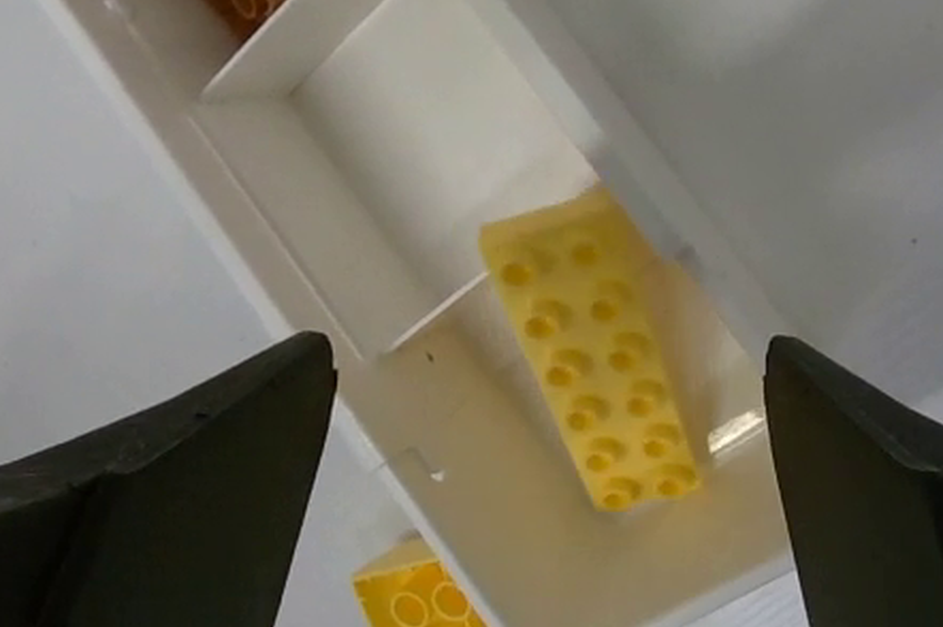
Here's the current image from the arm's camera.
- Please say distance from gripper finger tip until the flat yellow studded brick at [592, 363].
1) 60 mm
2) 14 mm
3) 22 mm
4) 37 mm
- 1
- how far do I still have to push forward to be even with the long white plastic tray at [114, 43]
1) 301 mm
2) 173 mm
3) 57 mm
4) 99 mm
- 4
- Check whether the long white plastic tray at [114, 43] lies right of the TCP.
1) No
2) Yes
- 1
